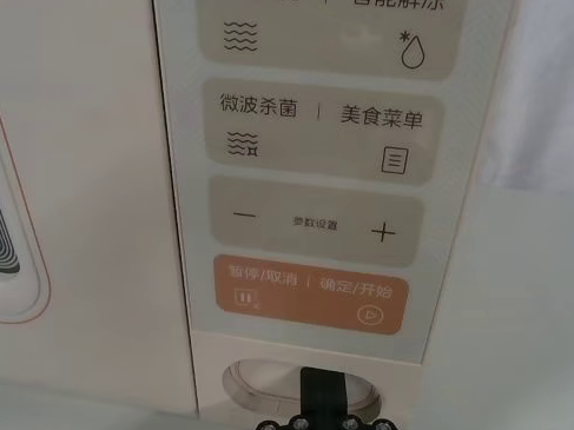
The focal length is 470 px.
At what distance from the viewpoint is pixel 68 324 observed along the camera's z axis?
0.173m

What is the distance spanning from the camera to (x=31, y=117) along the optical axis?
131mm

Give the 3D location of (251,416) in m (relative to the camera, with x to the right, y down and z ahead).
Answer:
(-0.013, 0.077, 0.177)

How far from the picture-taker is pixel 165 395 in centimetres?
18.4

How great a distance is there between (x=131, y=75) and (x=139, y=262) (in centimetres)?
6.0

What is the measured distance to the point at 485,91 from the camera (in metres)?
0.102

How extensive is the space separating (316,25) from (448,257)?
7.0 cm

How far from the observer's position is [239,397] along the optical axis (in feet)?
0.570

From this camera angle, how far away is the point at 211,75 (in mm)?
113

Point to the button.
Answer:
(257, 381)

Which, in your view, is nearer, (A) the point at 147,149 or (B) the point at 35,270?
(A) the point at 147,149

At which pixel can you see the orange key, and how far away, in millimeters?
(310, 296), 142 millimeters

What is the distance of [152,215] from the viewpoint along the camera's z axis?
0.138m

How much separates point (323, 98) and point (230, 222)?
4.5cm

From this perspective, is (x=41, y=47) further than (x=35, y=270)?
No

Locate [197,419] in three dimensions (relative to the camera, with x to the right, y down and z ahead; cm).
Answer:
(-3.9, 8.9, 20.1)

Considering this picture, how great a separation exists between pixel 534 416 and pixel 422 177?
160 mm

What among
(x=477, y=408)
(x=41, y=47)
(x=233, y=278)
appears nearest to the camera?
(x=41, y=47)

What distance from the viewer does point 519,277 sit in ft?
0.966
